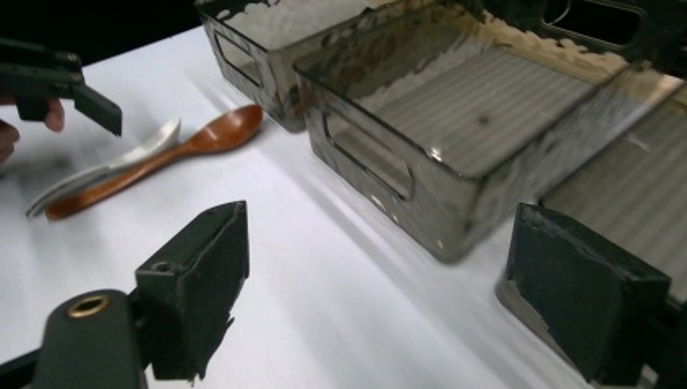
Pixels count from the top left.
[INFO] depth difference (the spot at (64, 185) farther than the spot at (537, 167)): 0.078 m
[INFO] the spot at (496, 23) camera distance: 0.361 m
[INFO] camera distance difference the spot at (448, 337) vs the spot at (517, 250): 0.091 m
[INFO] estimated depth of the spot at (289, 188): 0.267 m
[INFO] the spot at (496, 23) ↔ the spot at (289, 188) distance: 0.280 m
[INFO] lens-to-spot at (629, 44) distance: 0.294 m
